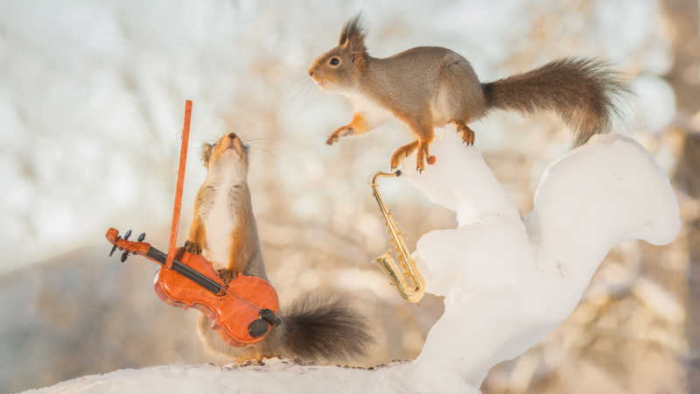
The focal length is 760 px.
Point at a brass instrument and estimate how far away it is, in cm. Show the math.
Pixel: (388, 263)
Edge pixels: (377, 172), (412, 300)
Apparent size = sqrt((412 - 377)^2 + (300 - 172)^2) = 133 px
Physical size: about 14.2 cm
Depth = focal length * physical size / apparent size = 760 * 14.2 / 133 = 81.1 cm
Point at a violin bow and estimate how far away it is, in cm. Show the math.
Pixel: (179, 186)
Edge pixels: (169, 266), (190, 100)
Apparent size = sqrt((190 - 169)^2 + (266 - 100)^2) = 167 px
Physical size: about 17.8 cm
Depth = focal length * physical size / apparent size = 760 * 17.8 / 167 = 81.0 cm
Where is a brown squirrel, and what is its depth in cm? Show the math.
Pixel: (456, 90)
Edge pixels: (309, 74), (621, 93)
Apparent size = sqrt((621 - 309)^2 + (93 - 74)^2) = 313 px
Physical size: about 35.3 cm
Depth = focal length * physical size / apparent size = 760 * 35.3 / 313 = 85.7 cm
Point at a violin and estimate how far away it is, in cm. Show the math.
Pixel: (202, 280)
Edge pixels: (171, 228), (256, 341)
Apparent size = sqrt((256 - 171)^2 + (341 - 228)^2) = 141 px
Physical size: about 15.8 cm
Depth = focal length * physical size / apparent size = 760 * 15.8 / 141 = 85.2 cm
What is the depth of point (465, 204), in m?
0.82
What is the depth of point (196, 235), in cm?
91.9
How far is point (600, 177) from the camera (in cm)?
76.6
